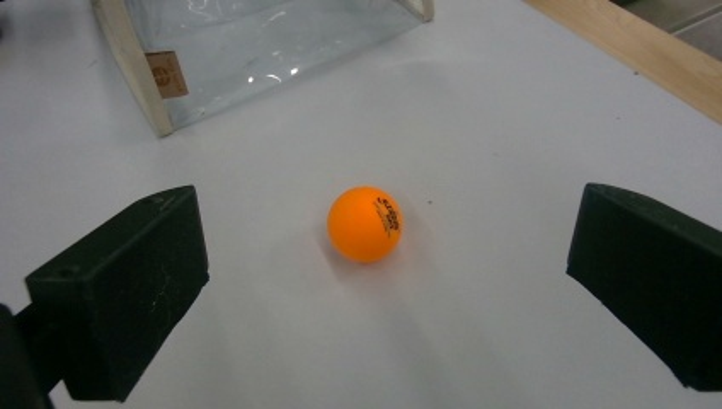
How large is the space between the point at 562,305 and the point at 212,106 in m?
0.27

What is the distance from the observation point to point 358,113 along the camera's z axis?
0.27 metres

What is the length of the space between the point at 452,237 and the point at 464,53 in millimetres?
173

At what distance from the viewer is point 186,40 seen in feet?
1.08

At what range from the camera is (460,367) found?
17.9 centimetres

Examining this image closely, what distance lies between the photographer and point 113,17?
205mm

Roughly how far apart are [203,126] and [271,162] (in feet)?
0.21

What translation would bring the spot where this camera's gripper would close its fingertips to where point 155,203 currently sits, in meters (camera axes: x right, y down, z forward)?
(-0.052, -0.007, -0.034)

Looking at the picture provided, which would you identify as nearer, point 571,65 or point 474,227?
point 474,227

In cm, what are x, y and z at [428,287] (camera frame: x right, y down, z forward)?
(3.7, 4.5, 20.1)

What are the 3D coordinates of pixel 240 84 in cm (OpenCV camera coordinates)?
(-9.5, -9.5, 29.4)

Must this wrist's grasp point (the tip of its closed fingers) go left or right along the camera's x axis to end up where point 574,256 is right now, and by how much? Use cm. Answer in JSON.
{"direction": "right", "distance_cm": 4.2}

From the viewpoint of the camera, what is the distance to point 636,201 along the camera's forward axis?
76 mm

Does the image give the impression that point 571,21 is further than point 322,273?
Yes

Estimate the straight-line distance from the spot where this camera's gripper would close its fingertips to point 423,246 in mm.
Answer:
107

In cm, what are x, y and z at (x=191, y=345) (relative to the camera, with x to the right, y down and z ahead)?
(-8.6, 7.2, 18.8)

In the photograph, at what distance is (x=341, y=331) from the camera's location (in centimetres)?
19.0

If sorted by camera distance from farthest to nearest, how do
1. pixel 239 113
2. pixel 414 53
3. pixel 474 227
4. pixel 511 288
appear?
1. pixel 414 53
2. pixel 239 113
3. pixel 474 227
4. pixel 511 288

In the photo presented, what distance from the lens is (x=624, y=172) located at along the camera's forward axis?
23.6 cm

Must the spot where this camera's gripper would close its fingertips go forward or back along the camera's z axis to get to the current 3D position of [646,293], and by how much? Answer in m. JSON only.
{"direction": "back", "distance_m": 0.041}

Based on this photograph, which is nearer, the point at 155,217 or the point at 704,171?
the point at 155,217

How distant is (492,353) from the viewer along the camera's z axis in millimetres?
182

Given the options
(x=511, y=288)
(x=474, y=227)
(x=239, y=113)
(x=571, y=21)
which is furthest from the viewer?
(x=571, y=21)

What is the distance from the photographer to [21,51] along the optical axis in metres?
0.33

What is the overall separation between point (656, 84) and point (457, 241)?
212mm

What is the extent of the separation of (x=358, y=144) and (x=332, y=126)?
0.03 metres
